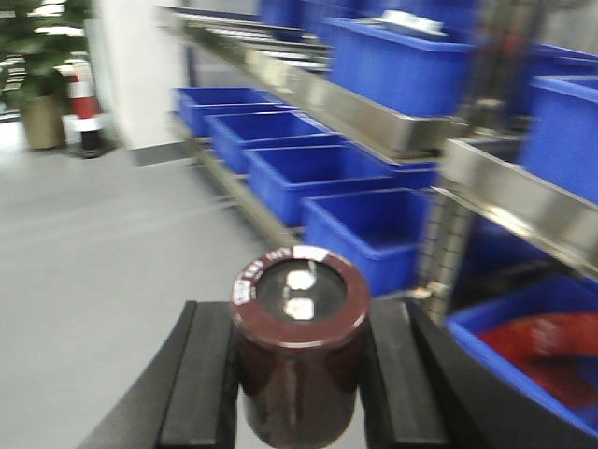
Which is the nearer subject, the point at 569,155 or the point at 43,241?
the point at 569,155

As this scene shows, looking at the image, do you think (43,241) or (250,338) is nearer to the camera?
(250,338)

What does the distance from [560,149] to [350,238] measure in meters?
0.64

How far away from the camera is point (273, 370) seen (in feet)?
0.34

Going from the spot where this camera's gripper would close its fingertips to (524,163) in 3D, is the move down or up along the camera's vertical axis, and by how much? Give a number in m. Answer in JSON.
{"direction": "up", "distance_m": 0.114}

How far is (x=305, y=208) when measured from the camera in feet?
5.26

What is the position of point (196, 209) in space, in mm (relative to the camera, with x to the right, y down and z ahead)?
(-511, -4, 2321)

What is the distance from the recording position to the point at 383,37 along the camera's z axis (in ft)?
3.31

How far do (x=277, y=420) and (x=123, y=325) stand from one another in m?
1.19

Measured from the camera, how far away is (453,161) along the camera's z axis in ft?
2.96

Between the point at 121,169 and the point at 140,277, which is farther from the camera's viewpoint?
the point at 121,169

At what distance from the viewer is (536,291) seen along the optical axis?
4.102 ft

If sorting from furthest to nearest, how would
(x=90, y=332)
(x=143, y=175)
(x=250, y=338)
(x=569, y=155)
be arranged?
(x=143, y=175)
(x=90, y=332)
(x=569, y=155)
(x=250, y=338)

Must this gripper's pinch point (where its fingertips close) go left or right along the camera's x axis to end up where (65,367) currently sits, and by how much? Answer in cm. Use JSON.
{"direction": "left", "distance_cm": 74.5}

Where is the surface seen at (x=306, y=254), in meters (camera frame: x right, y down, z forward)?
(0.002, 0.011, 0.119)

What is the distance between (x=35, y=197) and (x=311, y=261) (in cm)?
262.8

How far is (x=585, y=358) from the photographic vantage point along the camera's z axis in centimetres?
108.1

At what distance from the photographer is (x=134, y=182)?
250.8cm

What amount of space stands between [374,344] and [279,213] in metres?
1.61

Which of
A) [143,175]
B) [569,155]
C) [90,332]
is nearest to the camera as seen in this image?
[569,155]

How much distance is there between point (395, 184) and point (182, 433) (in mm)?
1744

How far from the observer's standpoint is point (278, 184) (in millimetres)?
1669

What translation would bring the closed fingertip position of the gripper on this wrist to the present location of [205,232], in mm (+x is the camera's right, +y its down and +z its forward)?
(-436, 74, 2034)

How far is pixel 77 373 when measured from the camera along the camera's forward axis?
1.04 m

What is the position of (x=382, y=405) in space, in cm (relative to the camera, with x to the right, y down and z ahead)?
(1.6, 3.7, 9.0)

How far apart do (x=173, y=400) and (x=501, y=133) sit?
993 millimetres

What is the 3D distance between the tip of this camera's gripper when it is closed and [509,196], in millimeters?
799
